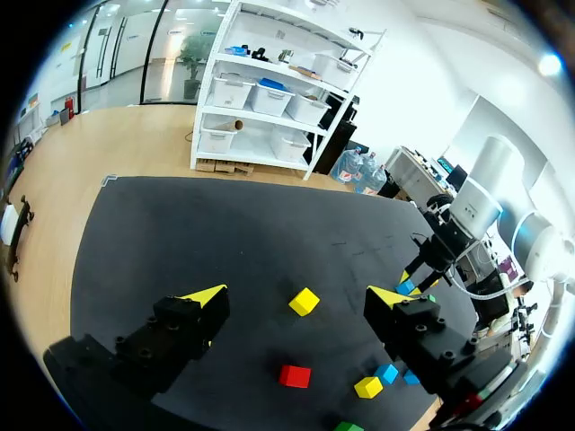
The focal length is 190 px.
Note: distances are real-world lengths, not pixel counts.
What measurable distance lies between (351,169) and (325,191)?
5.484 feet

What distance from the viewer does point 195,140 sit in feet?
3.997

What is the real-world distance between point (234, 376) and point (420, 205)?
3.428 m

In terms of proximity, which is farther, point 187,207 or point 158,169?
point 158,169

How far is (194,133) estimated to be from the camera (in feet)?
3.857

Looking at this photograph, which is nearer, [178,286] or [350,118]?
[178,286]

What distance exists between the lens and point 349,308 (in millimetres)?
313

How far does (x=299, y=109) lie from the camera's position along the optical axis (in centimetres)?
132.2

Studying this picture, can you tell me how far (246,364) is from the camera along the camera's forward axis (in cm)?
19.0

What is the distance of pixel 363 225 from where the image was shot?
504 millimetres

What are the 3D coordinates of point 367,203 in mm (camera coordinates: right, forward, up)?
(237, 602, 54)

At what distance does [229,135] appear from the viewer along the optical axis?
4.190 ft

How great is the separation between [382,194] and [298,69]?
1726mm

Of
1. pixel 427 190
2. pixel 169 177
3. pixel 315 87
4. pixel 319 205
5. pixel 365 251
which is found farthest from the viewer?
pixel 427 190

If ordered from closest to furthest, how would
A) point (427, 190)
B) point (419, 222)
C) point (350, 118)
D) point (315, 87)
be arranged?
point (419, 222) → point (315, 87) → point (350, 118) → point (427, 190)

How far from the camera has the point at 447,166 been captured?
2.269m

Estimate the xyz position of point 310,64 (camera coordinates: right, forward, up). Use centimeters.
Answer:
(13.2, 131.6, 144.1)

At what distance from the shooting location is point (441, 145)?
248.0cm

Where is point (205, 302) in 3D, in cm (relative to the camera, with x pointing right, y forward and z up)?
(-4.4, 7.8, -4.0)

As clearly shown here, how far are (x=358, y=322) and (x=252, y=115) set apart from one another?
1388 millimetres

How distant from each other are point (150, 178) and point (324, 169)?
1906 millimetres

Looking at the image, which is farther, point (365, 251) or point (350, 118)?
point (350, 118)

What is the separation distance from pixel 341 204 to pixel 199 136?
1.264 m
